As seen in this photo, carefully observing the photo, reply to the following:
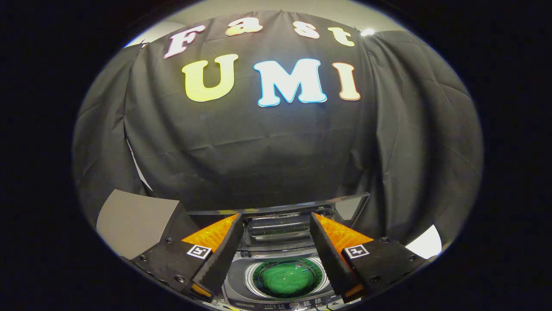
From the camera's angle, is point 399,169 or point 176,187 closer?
point 399,169

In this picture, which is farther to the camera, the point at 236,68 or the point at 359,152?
the point at 359,152

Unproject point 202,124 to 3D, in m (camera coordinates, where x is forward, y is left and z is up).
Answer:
(0.654, 0.410, 0.229)

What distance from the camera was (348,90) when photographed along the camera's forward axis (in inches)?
26.40

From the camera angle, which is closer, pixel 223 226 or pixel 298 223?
pixel 223 226

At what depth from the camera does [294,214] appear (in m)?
0.232

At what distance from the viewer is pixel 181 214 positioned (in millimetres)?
231

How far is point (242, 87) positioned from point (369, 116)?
788 millimetres

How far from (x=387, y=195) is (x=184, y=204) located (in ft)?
4.348

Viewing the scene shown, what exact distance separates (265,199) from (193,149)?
0.574 meters

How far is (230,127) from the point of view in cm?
69.1

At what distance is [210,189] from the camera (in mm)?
799

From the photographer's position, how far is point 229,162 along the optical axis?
0.760 m

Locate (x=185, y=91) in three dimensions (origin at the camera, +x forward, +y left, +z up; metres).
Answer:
(0.552, 0.514, 0.437)

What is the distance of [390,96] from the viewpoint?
578 mm

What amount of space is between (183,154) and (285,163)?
60.8cm

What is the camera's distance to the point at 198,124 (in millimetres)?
649

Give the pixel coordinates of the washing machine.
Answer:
[241,280]
